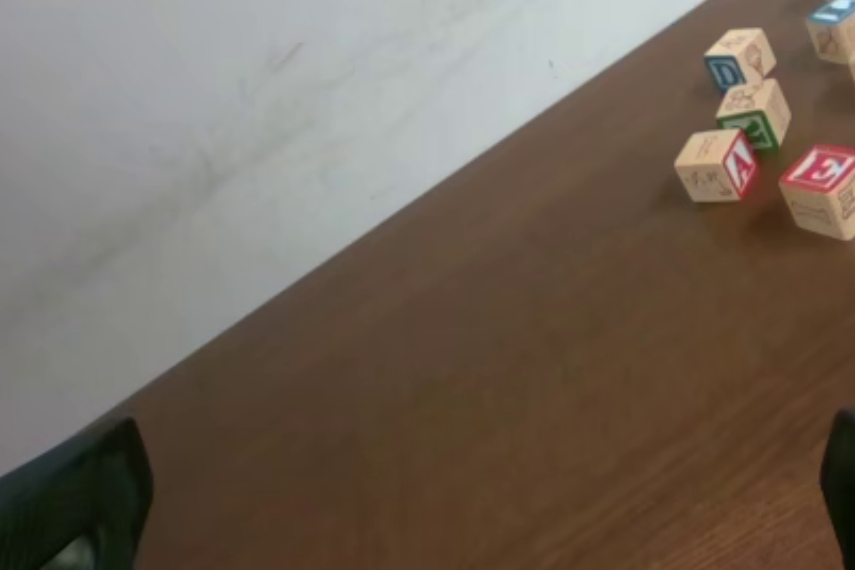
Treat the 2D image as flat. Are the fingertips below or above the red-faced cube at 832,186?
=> below
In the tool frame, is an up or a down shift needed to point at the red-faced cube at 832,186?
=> down
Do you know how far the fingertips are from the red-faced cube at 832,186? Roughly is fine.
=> 27 centimetres
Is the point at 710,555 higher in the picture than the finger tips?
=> no
